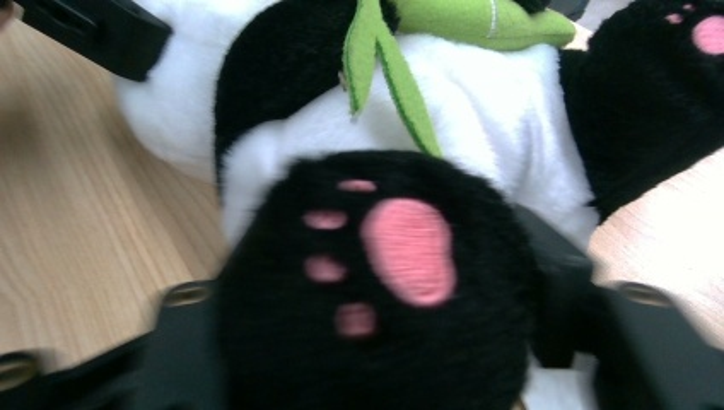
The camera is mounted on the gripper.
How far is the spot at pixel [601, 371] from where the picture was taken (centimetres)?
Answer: Estimated at 6.4 centimetres.
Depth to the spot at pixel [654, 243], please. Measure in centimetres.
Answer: About 20.1 centimetres from the camera.
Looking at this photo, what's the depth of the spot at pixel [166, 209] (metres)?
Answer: The depth is 0.187 metres.
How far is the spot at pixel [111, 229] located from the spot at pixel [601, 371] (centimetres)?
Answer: Straight line: 19.8 centimetres.
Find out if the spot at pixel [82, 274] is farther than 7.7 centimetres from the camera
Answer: yes
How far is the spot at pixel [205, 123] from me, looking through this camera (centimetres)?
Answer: Its depth is about 13.4 centimetres.
